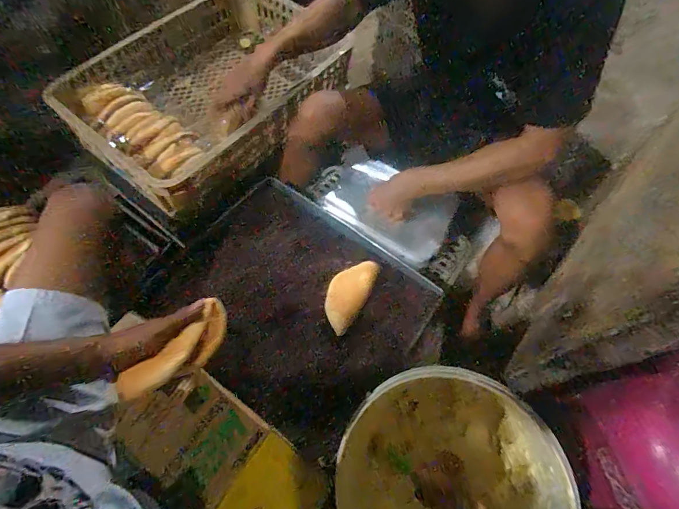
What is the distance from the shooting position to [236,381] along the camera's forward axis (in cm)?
66.5

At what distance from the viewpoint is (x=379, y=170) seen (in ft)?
3.029

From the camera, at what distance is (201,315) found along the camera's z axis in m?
0.482

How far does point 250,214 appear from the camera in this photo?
35.06 inches

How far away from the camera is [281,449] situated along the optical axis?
2.008 ft

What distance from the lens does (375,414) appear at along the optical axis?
2.448 feet

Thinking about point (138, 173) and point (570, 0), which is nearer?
point (138, 173)

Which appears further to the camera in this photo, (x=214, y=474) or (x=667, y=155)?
(x=667, y=155)

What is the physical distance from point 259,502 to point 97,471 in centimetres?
23.6

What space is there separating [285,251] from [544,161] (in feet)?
1.738

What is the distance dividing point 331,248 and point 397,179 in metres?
0.200

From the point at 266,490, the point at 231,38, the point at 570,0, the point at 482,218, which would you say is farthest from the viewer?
the point at 570,0

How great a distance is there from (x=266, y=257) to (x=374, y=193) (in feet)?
0.897

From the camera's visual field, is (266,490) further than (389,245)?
No

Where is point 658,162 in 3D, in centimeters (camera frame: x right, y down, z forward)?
(96.4, -28.0, 116.3)

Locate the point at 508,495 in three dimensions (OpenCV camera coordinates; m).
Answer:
(0.322, 0.458, 0.752)

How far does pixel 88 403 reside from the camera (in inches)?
20.03

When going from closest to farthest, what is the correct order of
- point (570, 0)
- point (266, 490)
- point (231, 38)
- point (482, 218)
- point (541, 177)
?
point (266, 490) → point (541, 177) → point (482, 218) → point (231, 38) → point (570, 0)

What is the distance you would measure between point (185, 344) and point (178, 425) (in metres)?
0.209

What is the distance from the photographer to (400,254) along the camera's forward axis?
2.668 ft

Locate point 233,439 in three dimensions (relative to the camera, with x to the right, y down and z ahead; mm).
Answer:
(-166, 288, 610)

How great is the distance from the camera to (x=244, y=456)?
0.602m

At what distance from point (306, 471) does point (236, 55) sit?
3.195ft
